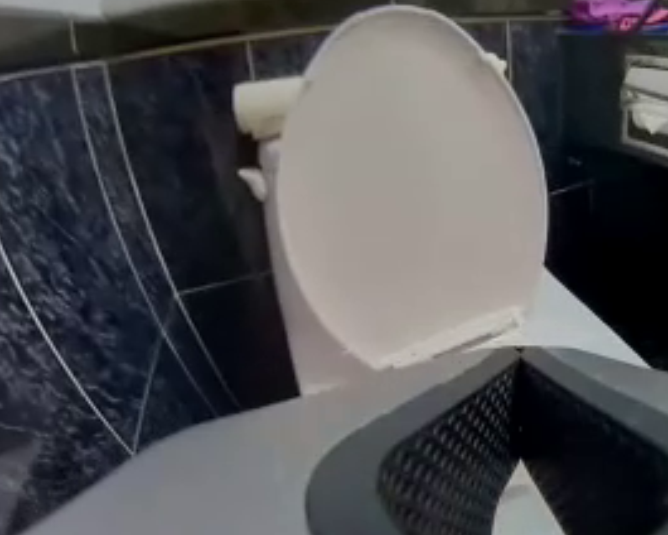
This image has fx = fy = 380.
Let me check the distance from the spot at pixel (666, 46) to the spot at pixel (202, 266). Answer in cm. Answer in JSON.
Answer:
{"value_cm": 87}
quick check: the spot at pixel (228, 160) or the spot at pixel (454, 344) closer to cam? Answer in JSON.
Answer:
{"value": "spot at pixel (454, 344)"}
Could you estimate how far the spot at pixel (666, 46) is from the camera (cm)? Answer in JSON.
Answer:
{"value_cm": 34}
depth of the spot at pixel (510, 41)
Answer in cm. Answer in JSON.
Answer:
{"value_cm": 58}
